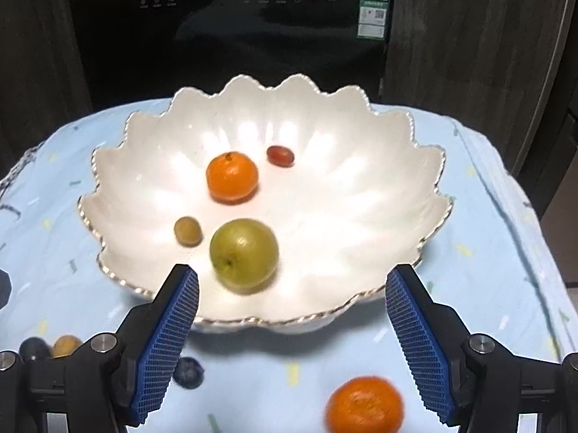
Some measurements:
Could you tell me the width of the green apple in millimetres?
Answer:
I'd estimate 46 millimeters.
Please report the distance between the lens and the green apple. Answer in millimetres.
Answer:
About 232 millimeters from the camera.
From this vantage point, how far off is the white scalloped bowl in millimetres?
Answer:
319 millimeters or so.
